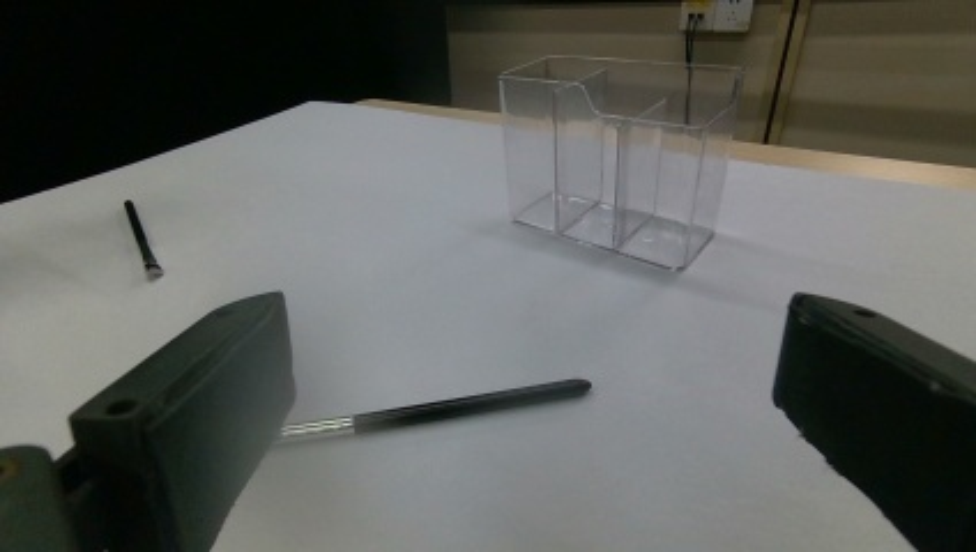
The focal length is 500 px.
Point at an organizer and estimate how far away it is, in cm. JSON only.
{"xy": [618, 123], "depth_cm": 26.4}
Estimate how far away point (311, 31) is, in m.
1.110
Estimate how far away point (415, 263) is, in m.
0.322
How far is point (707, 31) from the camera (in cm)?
131.7
